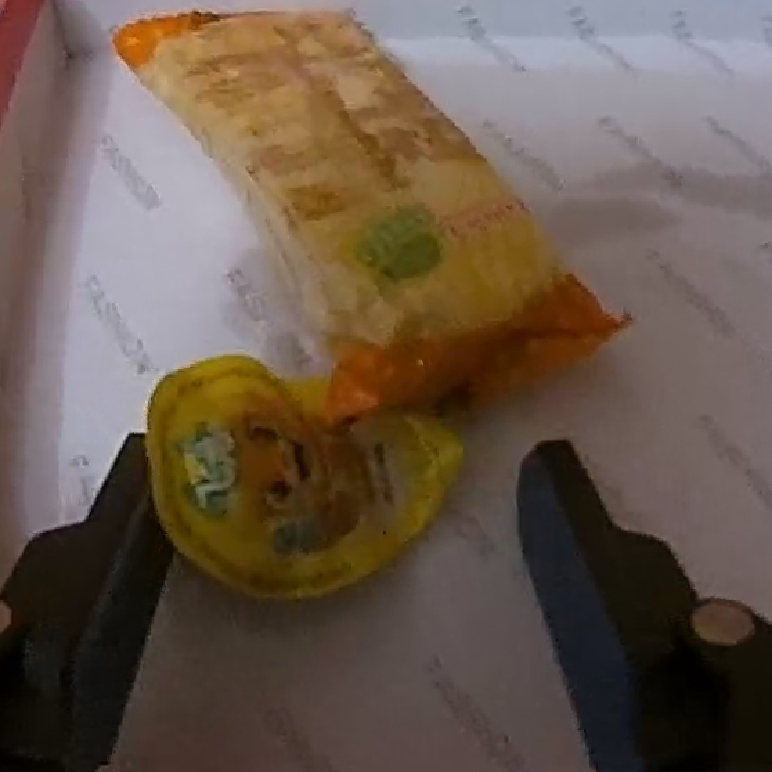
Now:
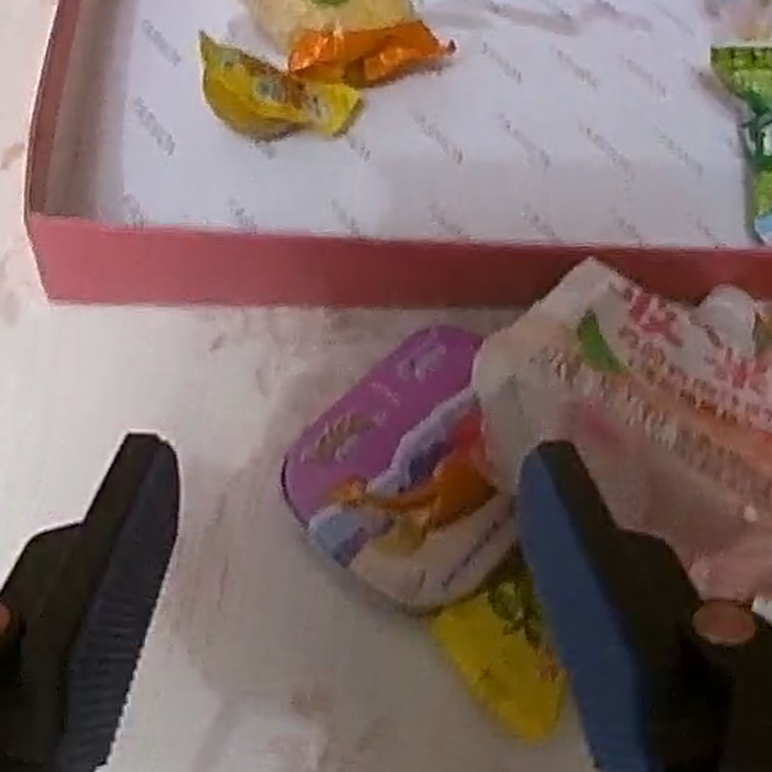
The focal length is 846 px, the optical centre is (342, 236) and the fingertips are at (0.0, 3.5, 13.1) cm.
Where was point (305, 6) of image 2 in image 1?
[354, 286]
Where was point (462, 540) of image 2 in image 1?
out of view
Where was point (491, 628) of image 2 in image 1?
out of view
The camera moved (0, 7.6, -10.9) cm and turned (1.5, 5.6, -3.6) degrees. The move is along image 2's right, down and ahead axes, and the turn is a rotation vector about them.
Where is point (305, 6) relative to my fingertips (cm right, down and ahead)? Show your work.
Match in image 1: (354, 286)
Lens distortion: small
Without the rotation = (354, 286) rotated by (-1.5, -5.6, 3.6) degrees = (267, 307)
Shift in y = 307 - 6 = 301 px
Pixels from centre = 307 - 236 = 71 px
Depth = (focal length × move down - pixels from centre × move ahead) / shift = (846 × 7.6 - 71 × (-10.9)) / 301 = (6429.6 - (-773.9)) / 301 = 7203.5 / 301 = 23.9 cm
Right of the camera ≈ -1.1 cm
Down from the camera ≈ -6.7 cm
Offset = (right, down, depth) - fingertips = (-1.1, -6.7, 23.9) - (0.0, 3.5, 13.1) = (-1.1, -10.2, 10.8) cm
Between the fingers? no
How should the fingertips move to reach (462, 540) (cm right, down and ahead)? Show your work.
Match in image 1: out of view, so can't triangulate
Depth ≈ 15.5 cm
Right of the camera ≈ 2.3 cm
Down from the camera ≈ 5.9 cm
Offset = (right, down, depth) - fingertips = (2.3, 5.9, 15.5) - (0.0, 3.5, 13.1) = (2.3, 2.4, 2.4) cm
Between the fingers? no
